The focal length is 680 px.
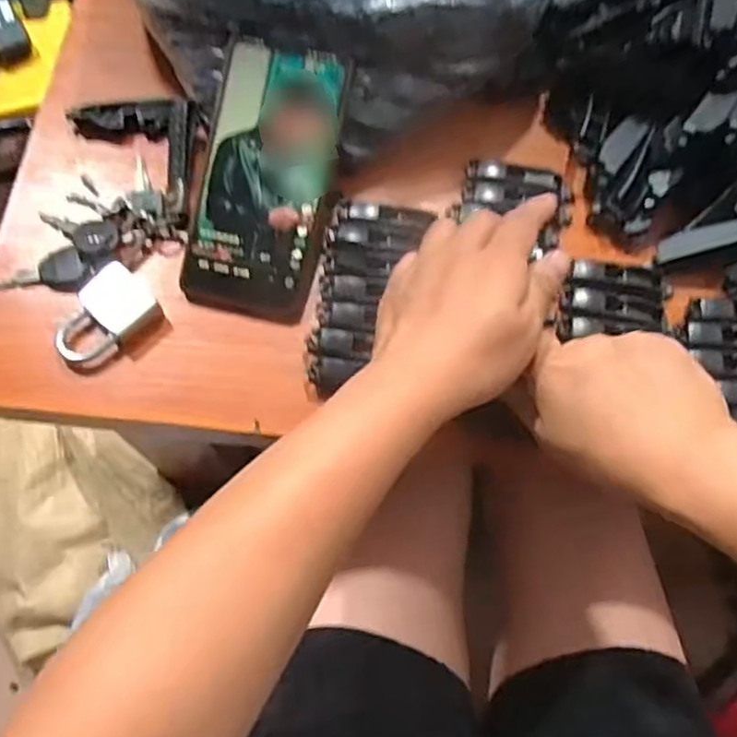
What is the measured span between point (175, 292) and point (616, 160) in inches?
11.80

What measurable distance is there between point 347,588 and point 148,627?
0.270 meters

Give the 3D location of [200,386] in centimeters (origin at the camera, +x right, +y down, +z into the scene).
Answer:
(-10.3, 1.1, 41.5)

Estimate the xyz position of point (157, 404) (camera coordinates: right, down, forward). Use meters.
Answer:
(-0.126, 0.021, 0.406)

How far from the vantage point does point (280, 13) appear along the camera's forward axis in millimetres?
415

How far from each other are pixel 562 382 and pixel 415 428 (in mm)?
80

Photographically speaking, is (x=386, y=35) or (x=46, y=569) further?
(x=46, y=569)

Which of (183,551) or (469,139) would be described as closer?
(183,551)

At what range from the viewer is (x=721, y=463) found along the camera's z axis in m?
0.294

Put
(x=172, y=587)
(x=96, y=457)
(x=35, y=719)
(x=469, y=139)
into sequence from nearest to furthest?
(x=35, y=719) → (x=172, y=587) → (x=469, y=139) → (x=96, y=457)

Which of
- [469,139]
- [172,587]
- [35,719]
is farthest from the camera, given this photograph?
[469,139]

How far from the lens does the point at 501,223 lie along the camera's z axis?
0.352 meters

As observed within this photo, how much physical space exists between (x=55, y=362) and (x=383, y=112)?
0.258 meters

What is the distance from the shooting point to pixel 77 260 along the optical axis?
433mm

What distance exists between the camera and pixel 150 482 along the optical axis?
76.8 centimetres

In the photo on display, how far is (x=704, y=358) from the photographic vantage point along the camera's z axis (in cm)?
42.5

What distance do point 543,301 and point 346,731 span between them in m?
0.296

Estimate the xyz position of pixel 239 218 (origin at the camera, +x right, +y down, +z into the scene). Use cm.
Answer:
(-8.1, -9.4, 42.4)

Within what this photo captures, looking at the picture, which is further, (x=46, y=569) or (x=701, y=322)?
(x=46, y=569)

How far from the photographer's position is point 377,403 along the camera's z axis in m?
0.301

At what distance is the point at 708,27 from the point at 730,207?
0.366 ft

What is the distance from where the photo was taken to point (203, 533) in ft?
0.828

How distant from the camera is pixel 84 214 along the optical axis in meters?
0.447
